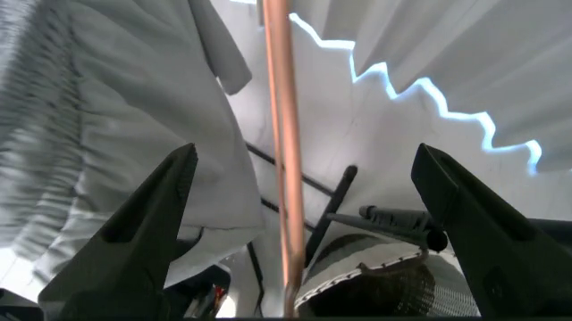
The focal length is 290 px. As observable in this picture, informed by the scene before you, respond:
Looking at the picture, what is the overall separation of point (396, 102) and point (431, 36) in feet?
1.096

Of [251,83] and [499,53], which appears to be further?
[251,83]

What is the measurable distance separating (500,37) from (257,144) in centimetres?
79.4

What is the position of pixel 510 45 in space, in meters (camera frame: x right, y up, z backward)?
(0.597, 0.303, -0.757)

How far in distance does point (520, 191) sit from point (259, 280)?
1055 mm

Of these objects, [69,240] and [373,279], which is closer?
[69,240]

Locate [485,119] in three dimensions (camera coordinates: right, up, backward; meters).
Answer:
(0.783, 0.160, -1.121)

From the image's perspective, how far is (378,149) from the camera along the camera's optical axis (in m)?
1.117

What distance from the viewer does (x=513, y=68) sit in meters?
0.818

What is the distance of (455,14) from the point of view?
0.737 metres

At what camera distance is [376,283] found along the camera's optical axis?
1.025 m

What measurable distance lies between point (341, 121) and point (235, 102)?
0.418 meters

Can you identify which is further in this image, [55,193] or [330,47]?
[330,47]

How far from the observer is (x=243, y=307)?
0.871m

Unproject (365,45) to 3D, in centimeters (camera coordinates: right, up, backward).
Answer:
(28.7, 41.2, -104.0)

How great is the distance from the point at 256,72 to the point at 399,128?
599 millimetres

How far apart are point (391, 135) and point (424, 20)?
43.0 centimetres

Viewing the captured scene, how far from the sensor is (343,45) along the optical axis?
45.54 inches

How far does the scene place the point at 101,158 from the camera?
0.482 ft

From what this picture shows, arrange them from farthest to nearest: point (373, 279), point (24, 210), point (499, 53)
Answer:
1. point (373, 279)
2. point (499, 53)
3. point (24, 210)

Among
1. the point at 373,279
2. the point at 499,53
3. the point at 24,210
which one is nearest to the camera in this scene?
the point at 24,210

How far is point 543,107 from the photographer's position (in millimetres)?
891

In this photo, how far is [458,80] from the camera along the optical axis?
1005 mm
